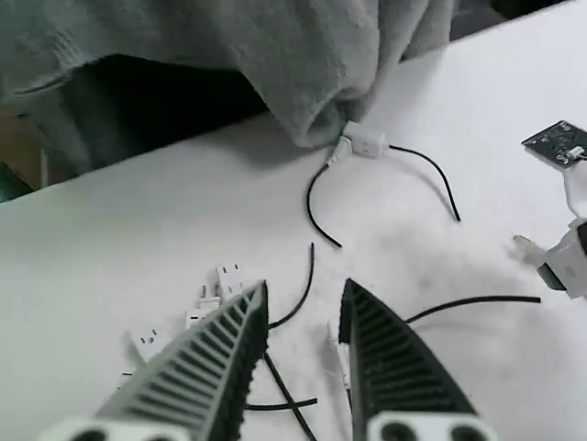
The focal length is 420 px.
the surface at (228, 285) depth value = 41.0 cm.
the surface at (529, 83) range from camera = 53.4 cm.
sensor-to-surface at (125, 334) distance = 39.5 cm.
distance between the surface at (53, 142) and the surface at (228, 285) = 29.7 cm.
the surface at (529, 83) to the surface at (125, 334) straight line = 56.0 cm.
